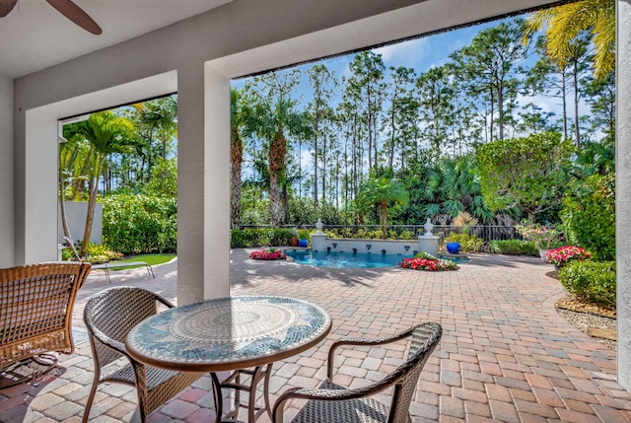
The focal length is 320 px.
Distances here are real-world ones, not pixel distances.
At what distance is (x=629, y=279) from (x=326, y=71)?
18.3 m

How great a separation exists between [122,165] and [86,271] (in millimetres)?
22499

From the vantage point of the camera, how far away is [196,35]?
102 inches

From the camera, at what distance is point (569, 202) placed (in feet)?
19.0

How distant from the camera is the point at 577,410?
2000 mm

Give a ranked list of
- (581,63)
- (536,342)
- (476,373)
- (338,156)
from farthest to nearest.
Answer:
(338,156), (581,63), (536,342), (476,373)

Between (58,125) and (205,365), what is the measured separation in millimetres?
4747

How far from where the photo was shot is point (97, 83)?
3.19m

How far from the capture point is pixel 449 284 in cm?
593

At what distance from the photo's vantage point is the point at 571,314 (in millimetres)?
4070

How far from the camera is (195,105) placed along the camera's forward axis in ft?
8.33

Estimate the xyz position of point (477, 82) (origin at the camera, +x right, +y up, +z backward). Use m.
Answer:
(8.87, 7.07, -17.30)

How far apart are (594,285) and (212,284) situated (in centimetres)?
480

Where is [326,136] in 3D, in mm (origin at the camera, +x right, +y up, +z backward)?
(748, 4940, -20844)

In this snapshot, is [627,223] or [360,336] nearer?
[627,223]

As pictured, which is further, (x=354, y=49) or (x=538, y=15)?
(x=538, y=15)

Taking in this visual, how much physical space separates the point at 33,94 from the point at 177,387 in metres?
4.11

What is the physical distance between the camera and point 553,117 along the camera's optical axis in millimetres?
16312

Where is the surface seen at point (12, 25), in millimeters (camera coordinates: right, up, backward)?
(-2720, 1672, -2836)

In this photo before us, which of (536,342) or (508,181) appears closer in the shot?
(536,342)

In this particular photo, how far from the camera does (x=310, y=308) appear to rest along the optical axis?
1.78m

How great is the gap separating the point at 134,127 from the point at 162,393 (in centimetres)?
754

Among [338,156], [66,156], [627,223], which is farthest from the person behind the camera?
[338,156]
